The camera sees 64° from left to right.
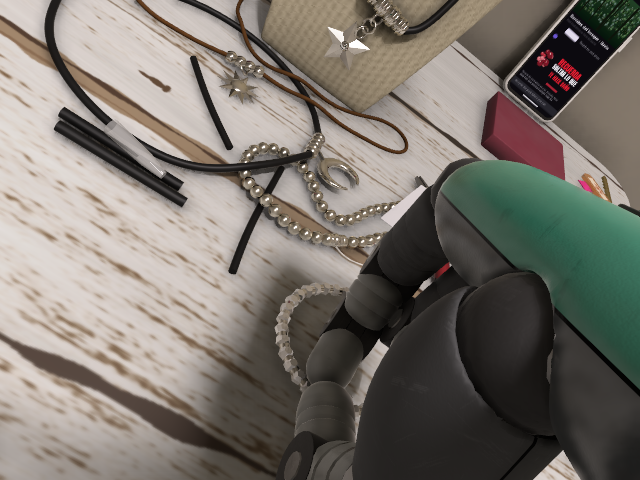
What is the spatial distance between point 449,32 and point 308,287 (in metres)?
0.228

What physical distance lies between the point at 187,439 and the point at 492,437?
13.8 cm

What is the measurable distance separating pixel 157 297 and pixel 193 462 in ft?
0.225

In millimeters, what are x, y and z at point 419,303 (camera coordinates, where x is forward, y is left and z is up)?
(192, -37, -24)

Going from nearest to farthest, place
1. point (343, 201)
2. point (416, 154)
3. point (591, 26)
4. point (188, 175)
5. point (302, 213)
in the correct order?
point (188, 175) → point (302, 213) → point (343, 201) → point (416, 154) → point (591, 26)

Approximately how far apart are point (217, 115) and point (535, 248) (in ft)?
0.766

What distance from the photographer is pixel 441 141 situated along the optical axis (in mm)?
434

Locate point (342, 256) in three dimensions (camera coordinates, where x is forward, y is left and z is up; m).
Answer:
(0.295, -0.013, -0.009)

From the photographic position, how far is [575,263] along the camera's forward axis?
8.9cm

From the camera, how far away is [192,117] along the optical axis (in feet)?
0.953

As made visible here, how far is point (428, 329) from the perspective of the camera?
0.334 feet

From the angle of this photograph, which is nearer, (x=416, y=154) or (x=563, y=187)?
(x=563, y=187)

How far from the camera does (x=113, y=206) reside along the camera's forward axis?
0.764 ft

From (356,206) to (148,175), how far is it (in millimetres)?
133

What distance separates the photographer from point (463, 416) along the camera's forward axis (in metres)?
0.093

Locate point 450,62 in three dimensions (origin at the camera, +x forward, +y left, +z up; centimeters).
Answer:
(54.0, -13.7, 18.6)

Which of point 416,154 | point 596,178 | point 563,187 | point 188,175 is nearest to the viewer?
point 563,187

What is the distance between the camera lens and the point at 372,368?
0.263 m

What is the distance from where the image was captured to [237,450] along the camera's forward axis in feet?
0.668

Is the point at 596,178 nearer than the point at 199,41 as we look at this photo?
No

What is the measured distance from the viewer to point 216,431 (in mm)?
203

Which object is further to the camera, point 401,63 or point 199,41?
point 401,63

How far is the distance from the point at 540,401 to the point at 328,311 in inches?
7.22
